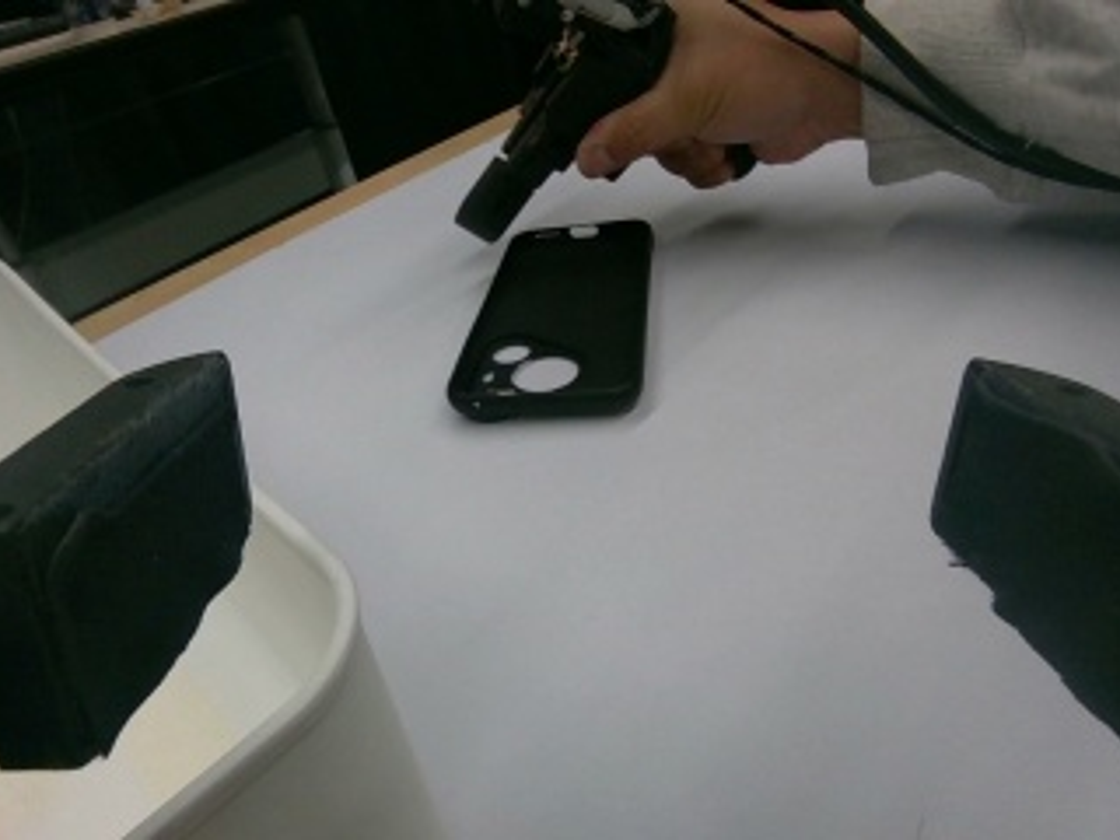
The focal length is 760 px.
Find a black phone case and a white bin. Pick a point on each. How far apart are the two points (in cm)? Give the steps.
Black phone case: at (561, 316), depth ~ 35.8 cm
White bin: at (264, 750), depth ~ 10.0 cm
Gap in the image plane ~ 10.4 cm
Depth gap = 35.8 - 10.0 = 25.8 cm
Distance = sqrt(gap in the image plane**2 + depth gap**2) = sqrt(10.4**2 + 25.8**2) = 27.8 cm
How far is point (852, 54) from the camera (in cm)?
32.5
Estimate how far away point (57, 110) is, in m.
1.689
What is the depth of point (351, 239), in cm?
49.4
